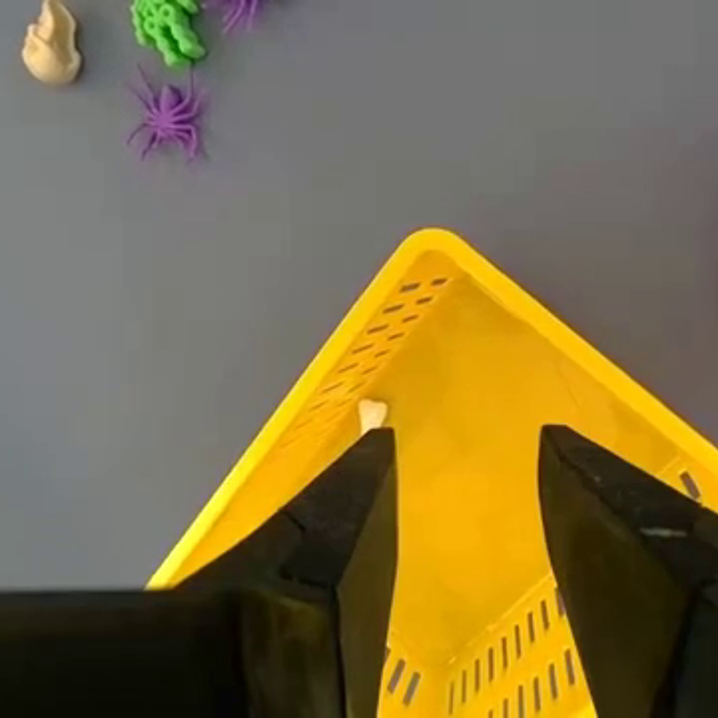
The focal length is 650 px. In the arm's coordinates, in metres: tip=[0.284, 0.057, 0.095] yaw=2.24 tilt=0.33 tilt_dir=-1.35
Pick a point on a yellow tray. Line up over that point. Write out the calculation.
Yellow tray: pixel (449, 348)
Where the gripper would land: (531, 350)
Error right in the image: about -0.026 m
Error up in the image: about -0.001 m
Image right, in the arm's axes = (cos(yaw), sin(yaw)) = (cos(2.24), sin(2.24)) = (-0.620, 0.784)
Image up, in the arm's axes = (-sin(yaw), cos(yaw)) = (-0.784, -0.620)
Move = error right * image right + error up * image up = -0.026 * (-0.620, 0.784) + (-0.001) * (-0.784, -0.620) = (0.017, -0.020) m
Goal = tip + move = (0.284, 0.057) + (0.017, -0.020) = (0.301, 0.037) m
Distance to move = sqrt(0.017^2 + (-0.020)^2) = 0.026 m
Lined up before moving (within 0.02 m)? 0.026 >= 0.02, so no
